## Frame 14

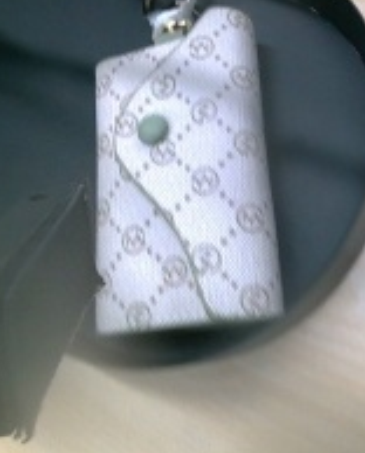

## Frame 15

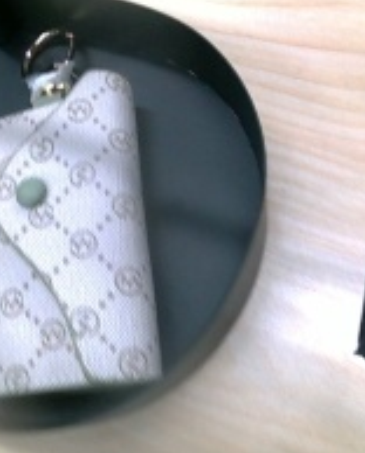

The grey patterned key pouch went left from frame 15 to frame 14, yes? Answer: no
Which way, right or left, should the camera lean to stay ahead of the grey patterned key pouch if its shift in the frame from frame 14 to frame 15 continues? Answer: left
